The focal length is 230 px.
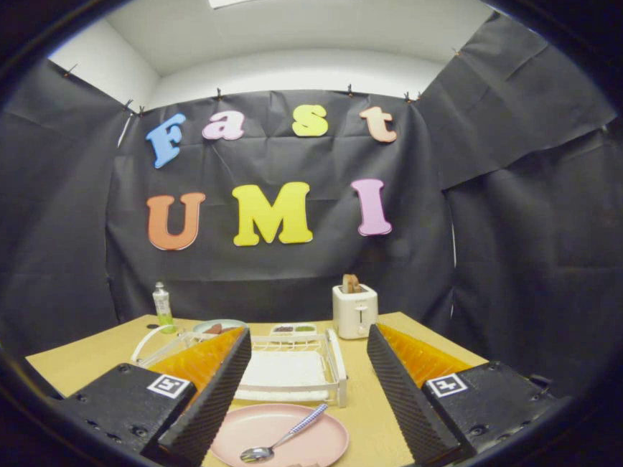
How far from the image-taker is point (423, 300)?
985mm

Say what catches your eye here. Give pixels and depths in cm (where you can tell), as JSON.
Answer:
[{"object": "pink plate", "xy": [319, 445]}, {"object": "wooden table", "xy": [83, 359]}, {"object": "spoon", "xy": [282, 441]}, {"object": "white curved handle", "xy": [144, 340]}, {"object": "white dish rack", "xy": [337, 366], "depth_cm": 31.2}, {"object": "white toaster", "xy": [354, 310], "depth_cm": 63.4}]

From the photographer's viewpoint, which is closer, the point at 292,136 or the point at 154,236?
the point at 154,236

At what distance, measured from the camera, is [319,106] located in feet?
3.688

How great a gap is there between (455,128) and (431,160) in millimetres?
274

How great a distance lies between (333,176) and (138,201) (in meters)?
1.006

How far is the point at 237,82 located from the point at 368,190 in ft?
3.840

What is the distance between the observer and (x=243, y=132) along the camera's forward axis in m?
1.049

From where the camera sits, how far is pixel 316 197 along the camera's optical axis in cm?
104.1

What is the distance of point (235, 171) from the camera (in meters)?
1.014

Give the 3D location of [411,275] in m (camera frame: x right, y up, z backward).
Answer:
(0.475, -0.228, -1.009)

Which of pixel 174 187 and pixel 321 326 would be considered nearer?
pixel 321 326

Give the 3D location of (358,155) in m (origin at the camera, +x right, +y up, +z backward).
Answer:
(0.235, 0.451, -1.086)

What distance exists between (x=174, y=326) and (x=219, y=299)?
1.000ft

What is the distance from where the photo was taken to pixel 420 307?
979 millimetres

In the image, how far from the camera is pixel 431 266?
1010mm

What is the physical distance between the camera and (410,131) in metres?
1.131

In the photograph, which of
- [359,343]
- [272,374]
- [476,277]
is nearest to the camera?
[272,374]
